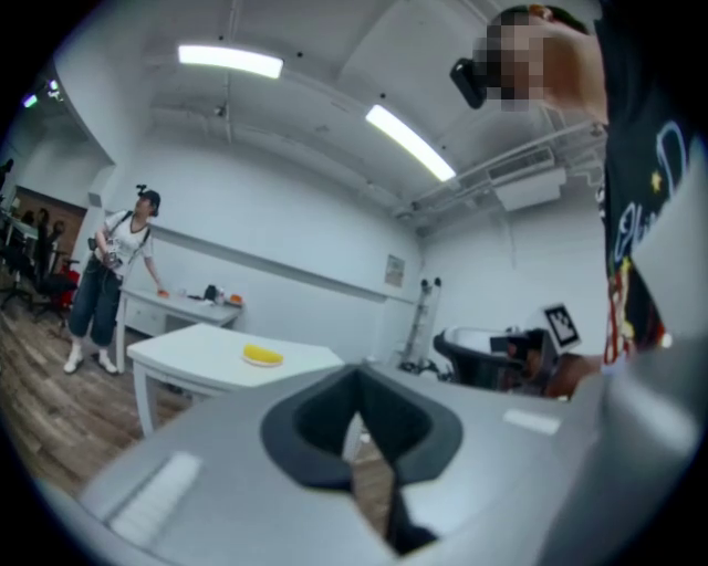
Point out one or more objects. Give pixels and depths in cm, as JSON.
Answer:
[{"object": "corn cob", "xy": [262, 355], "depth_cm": 55.8}]

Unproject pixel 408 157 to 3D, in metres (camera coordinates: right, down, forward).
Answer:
(0.792, -1.851, 2.069)

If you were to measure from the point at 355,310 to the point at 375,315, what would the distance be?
423 millimetres

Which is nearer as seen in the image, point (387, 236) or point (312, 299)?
point (312, 299)

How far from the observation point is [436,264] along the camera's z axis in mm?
3146

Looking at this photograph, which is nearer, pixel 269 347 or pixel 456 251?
pixel 269 347

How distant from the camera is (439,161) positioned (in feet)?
5.100

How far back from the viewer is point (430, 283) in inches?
123.88

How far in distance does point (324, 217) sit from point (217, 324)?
2.046 meters

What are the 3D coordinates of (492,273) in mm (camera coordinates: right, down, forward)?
(2121, -134, 2145)

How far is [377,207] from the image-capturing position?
9.805 feet

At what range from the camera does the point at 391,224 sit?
3117 millimetres

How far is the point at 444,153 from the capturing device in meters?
1.866

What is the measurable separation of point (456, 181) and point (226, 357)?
317.9cm

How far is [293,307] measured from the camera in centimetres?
228.3

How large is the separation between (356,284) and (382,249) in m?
0.840

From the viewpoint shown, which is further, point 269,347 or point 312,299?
point 312,299

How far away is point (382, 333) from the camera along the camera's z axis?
2.968 metres
